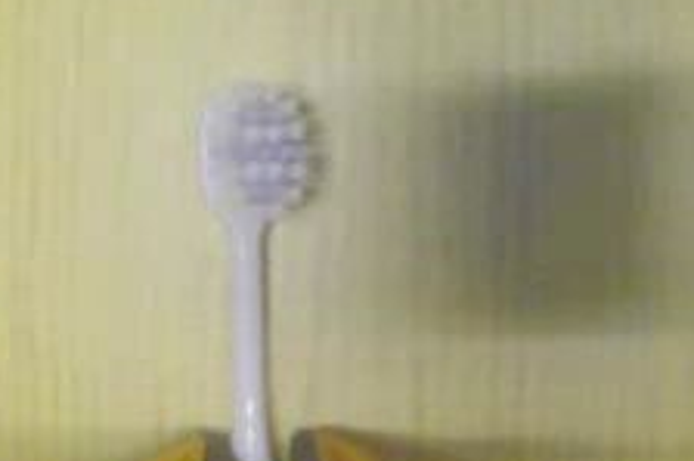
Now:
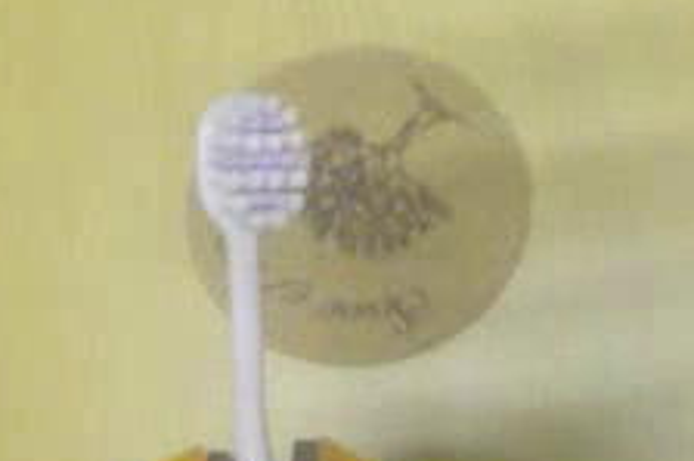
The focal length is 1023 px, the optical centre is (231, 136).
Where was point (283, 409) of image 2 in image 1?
out of view
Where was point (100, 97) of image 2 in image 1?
out of view
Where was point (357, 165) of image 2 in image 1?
out of view
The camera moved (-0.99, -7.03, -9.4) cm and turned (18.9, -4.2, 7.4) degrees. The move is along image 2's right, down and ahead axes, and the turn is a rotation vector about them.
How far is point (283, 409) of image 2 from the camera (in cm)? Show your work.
Same point in image 1: out of view, so can't triangulate
Depth by eye: about 26.4 cm
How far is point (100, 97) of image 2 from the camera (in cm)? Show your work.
Same point in image 1: out of view, so can't triangulate
Depth by eye: about 31.8 cm
